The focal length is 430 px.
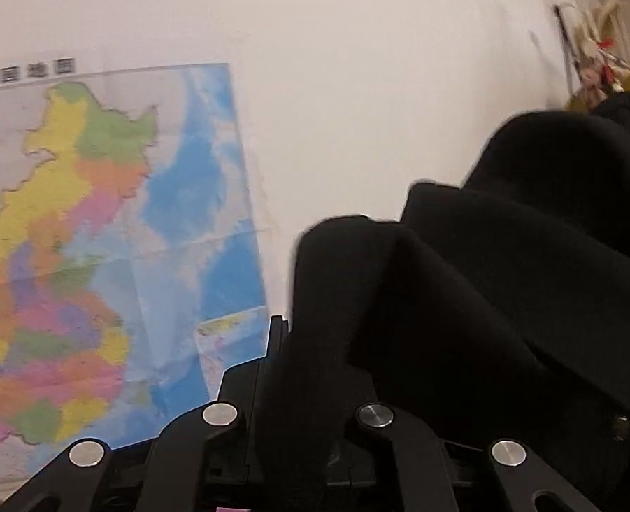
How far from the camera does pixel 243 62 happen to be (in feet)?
2.14

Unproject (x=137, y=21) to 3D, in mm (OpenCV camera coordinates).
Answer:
(-273, -360, 556)

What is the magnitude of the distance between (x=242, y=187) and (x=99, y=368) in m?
0.36

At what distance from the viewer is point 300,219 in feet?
2.37

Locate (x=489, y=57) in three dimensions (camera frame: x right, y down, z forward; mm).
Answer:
(469, -512, 988)

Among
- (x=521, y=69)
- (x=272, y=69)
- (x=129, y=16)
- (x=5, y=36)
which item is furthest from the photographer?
(x=521, y=69)

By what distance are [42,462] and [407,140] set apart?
0.89m

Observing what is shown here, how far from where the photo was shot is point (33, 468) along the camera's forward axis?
1.661 feet

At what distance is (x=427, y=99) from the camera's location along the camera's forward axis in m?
0.87

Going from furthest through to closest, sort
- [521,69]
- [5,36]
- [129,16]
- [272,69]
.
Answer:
[521,69] → [272,69] → [129,16] → [5,36]

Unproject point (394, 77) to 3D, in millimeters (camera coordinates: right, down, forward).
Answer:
(166, -361, 818)

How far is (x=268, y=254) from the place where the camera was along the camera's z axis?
0.70 m

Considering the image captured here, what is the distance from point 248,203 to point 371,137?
0.28m

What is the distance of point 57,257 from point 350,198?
1.644ft

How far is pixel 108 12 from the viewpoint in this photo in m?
0.53

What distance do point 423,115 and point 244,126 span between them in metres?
0.41

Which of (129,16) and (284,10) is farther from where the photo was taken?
(284,10)

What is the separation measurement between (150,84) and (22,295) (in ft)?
1.19

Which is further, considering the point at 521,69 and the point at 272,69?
the point at 521,69

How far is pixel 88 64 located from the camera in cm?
52.4

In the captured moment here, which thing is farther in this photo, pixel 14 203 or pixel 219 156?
pixel 219 156

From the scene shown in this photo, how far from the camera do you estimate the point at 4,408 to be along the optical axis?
0.48 m

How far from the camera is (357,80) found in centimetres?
77.1
